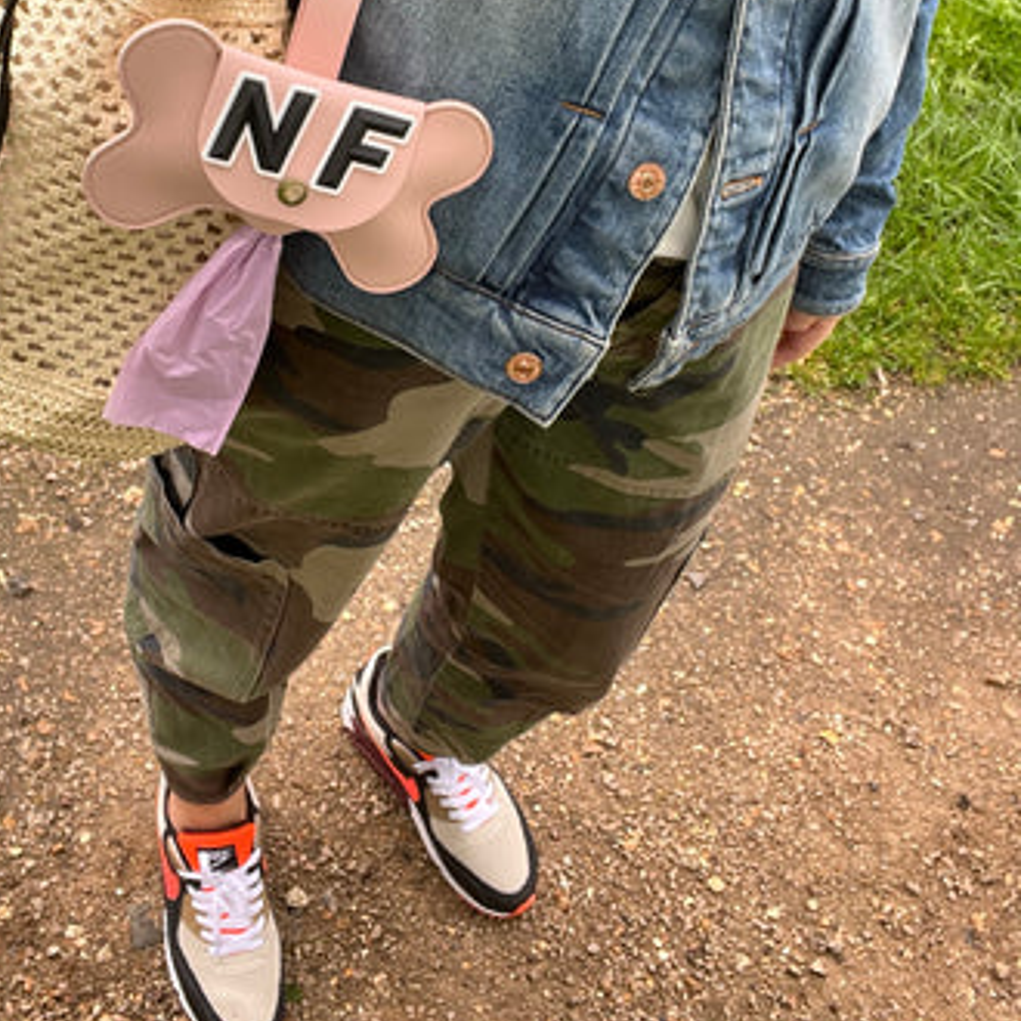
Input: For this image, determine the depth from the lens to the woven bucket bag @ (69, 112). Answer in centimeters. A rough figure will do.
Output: 107 centimeters.
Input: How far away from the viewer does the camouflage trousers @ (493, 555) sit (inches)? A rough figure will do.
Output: It's about 56 inches away.
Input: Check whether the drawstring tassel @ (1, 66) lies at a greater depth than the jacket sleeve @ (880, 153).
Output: No.
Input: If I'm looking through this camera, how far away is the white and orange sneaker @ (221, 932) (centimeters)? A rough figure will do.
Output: It's about 160 centimeters away.
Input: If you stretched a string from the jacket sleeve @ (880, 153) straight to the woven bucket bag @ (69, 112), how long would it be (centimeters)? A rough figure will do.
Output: It's about 55 centimeters.
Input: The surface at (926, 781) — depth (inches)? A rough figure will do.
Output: I'd estimate 75 inches.
